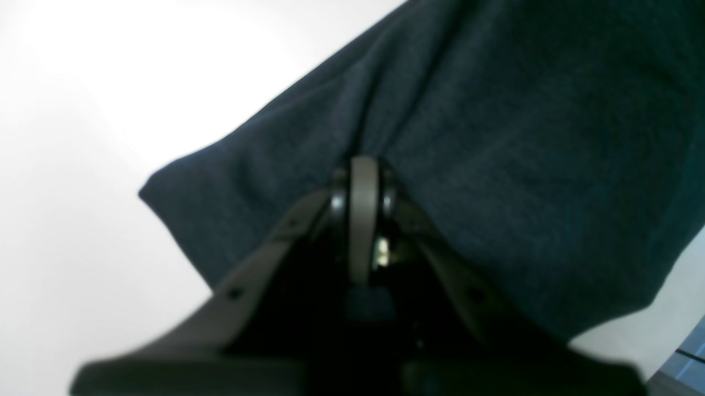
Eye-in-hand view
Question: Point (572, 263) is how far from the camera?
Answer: 13.0cm

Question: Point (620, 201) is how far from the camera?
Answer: 13.1cm

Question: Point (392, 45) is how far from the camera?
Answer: 11.5cm

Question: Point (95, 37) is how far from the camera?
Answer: 11.7cm

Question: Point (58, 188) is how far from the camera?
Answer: 12.1cm

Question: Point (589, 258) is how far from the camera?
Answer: 13.1cm

